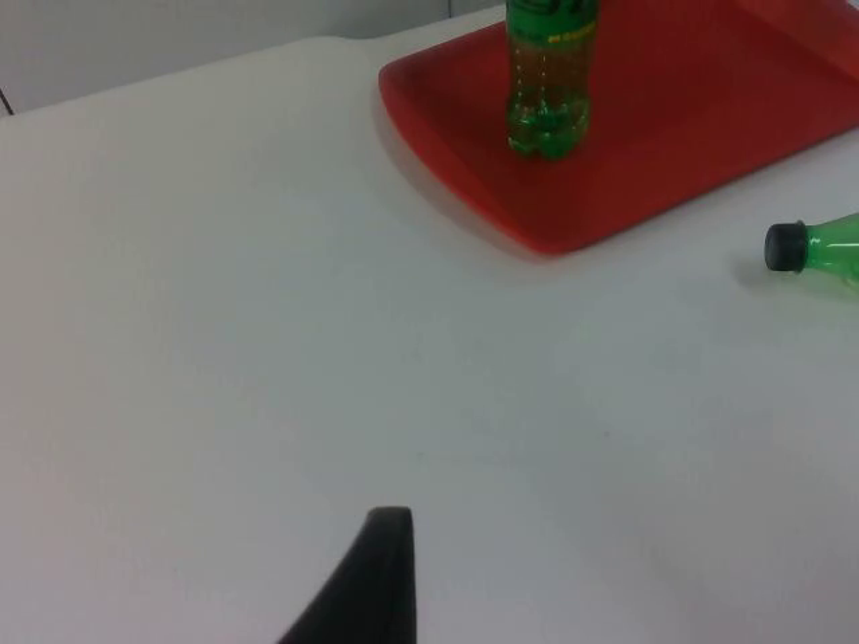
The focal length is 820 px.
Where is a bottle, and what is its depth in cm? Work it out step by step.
Position in the image: (550, 32)
Opposite edges: (512, 79), (587, 79)
Apparent span = 587 - 512 = 75 px
Physical span: about 5.2 cm
Distance from the camera = focal length * physical span / apparent span = 820 * 5.2 / 75 = 56.9 cm
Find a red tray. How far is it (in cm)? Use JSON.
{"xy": [705, 93], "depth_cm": 65.4}
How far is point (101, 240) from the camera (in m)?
0.585
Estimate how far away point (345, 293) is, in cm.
54.1
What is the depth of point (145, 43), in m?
0.686
